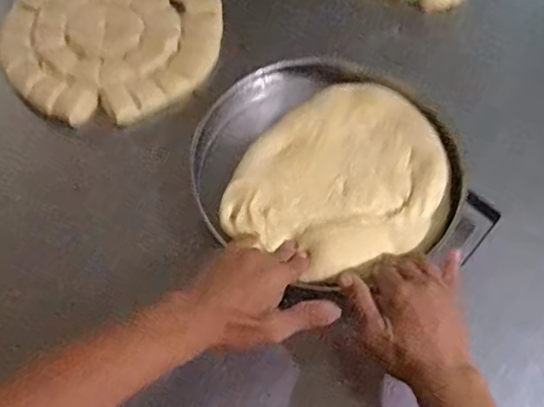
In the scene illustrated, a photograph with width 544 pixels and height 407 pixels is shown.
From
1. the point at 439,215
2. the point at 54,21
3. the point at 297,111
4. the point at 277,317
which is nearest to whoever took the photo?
the point at 277,317

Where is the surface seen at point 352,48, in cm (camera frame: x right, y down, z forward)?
(12.0, -22.6, 85.9)

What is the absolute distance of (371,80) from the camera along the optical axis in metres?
0.760

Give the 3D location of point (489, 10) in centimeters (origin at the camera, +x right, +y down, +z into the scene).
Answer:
(41.6, -36.3, 111.3)

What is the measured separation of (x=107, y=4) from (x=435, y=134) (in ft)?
1.667

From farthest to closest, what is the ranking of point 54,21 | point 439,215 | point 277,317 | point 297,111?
point 54,21 → point 297,111 → point 439,215 → point 277,317

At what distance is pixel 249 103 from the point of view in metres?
0.753

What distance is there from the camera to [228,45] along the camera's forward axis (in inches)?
33.26

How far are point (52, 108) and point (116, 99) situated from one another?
0.280 feet

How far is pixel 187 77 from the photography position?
77.3 centimetres

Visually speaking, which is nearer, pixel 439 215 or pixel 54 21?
pixel 439 215

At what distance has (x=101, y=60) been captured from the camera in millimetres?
793

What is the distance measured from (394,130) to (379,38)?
21.1 cm

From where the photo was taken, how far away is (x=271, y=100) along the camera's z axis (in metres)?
0.758

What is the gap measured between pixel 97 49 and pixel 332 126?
346 mm

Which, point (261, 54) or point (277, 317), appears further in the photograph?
point (261, 54)

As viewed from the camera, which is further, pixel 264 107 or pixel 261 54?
pixel 261 54

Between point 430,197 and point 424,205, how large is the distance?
1.2 centimetres

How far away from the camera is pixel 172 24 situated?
828 millimetres

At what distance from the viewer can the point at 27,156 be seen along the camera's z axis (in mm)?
760

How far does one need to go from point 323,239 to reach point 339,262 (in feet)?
0.123

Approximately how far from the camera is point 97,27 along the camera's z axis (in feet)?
2.707

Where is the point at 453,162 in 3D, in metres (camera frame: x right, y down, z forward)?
(0.217, -0.047, 0.679)
